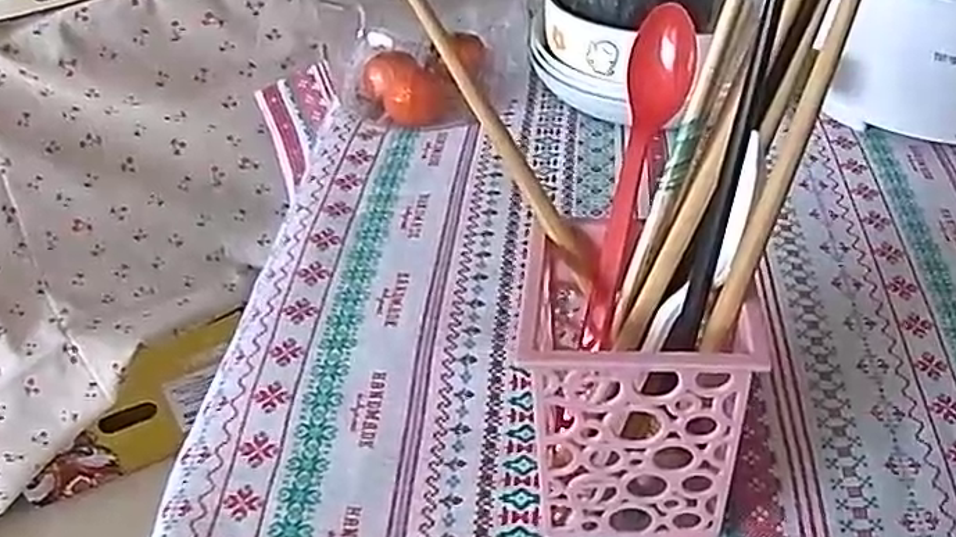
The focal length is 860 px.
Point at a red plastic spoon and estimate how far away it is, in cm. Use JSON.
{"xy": [665, 61], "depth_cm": 27.6}
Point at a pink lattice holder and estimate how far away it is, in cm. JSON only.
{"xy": [634, 430], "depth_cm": 27.8}
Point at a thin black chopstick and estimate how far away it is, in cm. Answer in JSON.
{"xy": [704, 249], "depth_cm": 26.7}
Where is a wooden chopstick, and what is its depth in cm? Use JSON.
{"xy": [773, 193], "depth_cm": 24.1}
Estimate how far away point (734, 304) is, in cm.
26.7
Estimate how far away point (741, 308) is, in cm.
26.8
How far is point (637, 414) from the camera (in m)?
0.274
